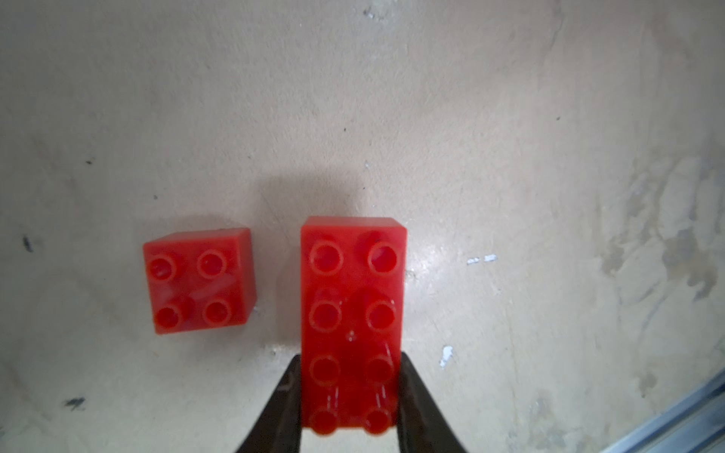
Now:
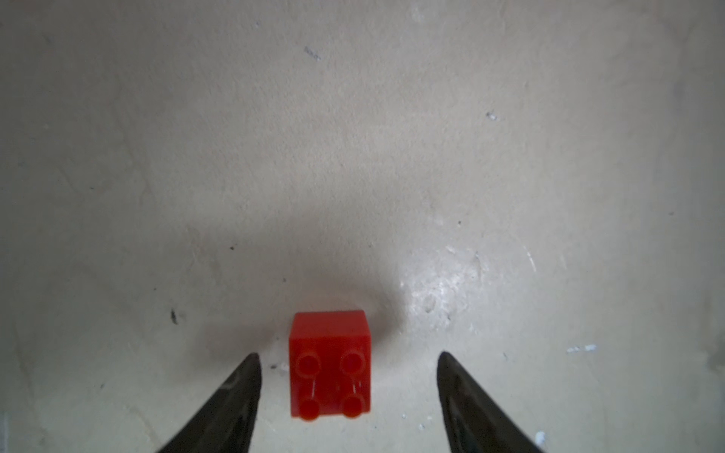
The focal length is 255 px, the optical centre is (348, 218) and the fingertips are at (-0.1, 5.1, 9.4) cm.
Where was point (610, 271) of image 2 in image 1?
[503, 179]
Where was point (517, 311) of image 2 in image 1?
[414, 223]
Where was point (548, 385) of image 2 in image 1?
[451, 299]
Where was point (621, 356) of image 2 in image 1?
[520, 265]
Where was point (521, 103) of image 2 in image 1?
out of view
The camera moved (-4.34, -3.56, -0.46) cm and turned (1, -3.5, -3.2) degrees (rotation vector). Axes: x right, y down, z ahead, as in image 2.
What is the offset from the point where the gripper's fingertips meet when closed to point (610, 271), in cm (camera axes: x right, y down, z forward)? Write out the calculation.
In image 1: (503, 179)
Lens distortion: small
With the camera's turn undone = (503, 179) rotated by (-1, 3.5, 3.2) degrees = (527, 192)
Disparity in x = 527 − 610 = -83 px
Pixels from centre = 527 − 348 = 179 px
Depth = (focal length × move right − pixels from centre × move ahead) ÷ disparity = (255 × (-4.34) − 179 × (-0.46)) ÷ (-83) = (-1106.7 − (-82.34)) ÷ (-83) = -1024.36 ÷ (-83) = 12.3 cm
Right of the camera ≈ 12.8 cm
Down from the camera ≈ 2.5 cm
From the fingertips = (right, down, depth) − fingertips = (12.8, 2.5, 12.3) − (-0.1, 5.1, 9.4) = (12.9, -2.6, 2.9) cm
Between the fingers? no
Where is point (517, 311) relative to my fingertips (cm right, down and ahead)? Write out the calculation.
In image 1: (414, 223)
Lens distortion: small
With the camera's turn undone = (414, 223) rotated by (-1, 3.5, 3.2) degrees = (430, 232)
Disparity in x = 430 − 517 = -87 px
Pixels from centre = 430 − 348 = 82 px
Depth = (focal length × move right − pixels from centre × move ahead) ÷ disparity = (255 × (-4.34) − 82 × (-0.46)) ÷ (-87) = (-1106.7 − (-37.72)) ÷ (-87) = -1068.98 ÷ (-87) = 12.3 cm
Right of the camera ≈ 8.2 cm
Down from the camera ≈ 4.2 cm
From the fingertips = (right, down, depth) − fingertips = (8.2, 4.2, 12.3) − (-0.1, 5.1, 9.4) = (8.3, -0.9, 2.9) cm
Between the fingers? no
